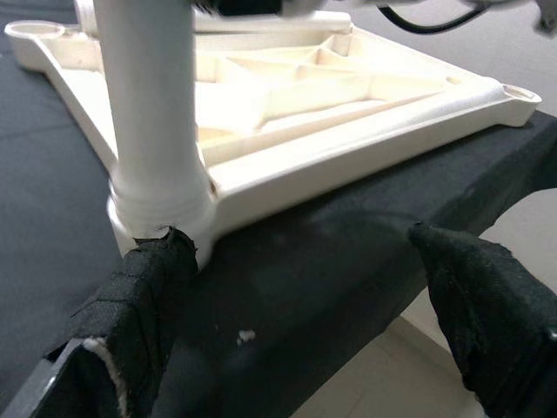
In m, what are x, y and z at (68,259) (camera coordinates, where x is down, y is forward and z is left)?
(0.027, 0.196, 0.117)

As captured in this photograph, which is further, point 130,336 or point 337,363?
point 337,363

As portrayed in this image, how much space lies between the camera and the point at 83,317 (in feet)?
0.206

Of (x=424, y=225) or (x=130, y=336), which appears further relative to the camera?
(x=424, y=225)

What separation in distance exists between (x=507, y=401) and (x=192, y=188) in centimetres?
11.5

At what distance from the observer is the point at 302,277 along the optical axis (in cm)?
19.8

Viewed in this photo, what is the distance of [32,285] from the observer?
0.595 feet

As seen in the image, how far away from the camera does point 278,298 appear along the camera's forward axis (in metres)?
0.186

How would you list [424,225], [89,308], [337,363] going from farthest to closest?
[337,363] > [424,225] > [89,308]

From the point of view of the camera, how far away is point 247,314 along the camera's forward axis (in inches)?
6.92

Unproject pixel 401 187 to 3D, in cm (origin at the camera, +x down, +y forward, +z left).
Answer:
(-1.8, 27.4, -9.5)

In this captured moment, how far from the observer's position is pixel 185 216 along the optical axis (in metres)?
0.137

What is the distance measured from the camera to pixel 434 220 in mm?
245

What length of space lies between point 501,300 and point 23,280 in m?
0.210

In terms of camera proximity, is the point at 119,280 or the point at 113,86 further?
the point at 113,86

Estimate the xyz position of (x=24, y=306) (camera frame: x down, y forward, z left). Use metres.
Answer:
(0.046, 0.172, 0.124)

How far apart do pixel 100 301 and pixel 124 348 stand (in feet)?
0.033

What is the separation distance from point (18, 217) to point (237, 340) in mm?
158

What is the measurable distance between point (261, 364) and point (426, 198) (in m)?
0.177

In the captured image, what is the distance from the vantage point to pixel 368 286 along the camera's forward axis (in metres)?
0.212

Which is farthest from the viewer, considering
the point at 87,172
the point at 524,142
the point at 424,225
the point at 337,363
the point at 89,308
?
the point at 524,142

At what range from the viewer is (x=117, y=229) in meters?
0.139

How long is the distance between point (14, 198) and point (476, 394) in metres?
0.266
